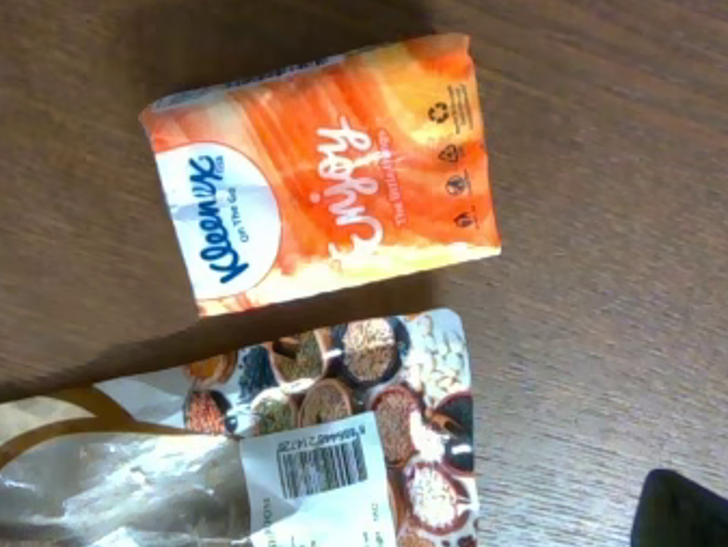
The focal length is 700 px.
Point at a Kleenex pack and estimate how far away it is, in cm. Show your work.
Pixel: (327, 178)
Endpoints: (170, 210), (484, 140)
Apparent size = √((484 - 170)² + (210 - 140)²) = 322 px
Physical size ≈ 7.3 cm
Distance from the camera = focal length · physical size / apparent size = 700 · 7.3 / 322 = 15.9 cm
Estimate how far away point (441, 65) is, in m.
0.153
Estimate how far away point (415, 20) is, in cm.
17.5
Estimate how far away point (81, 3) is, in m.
0.177
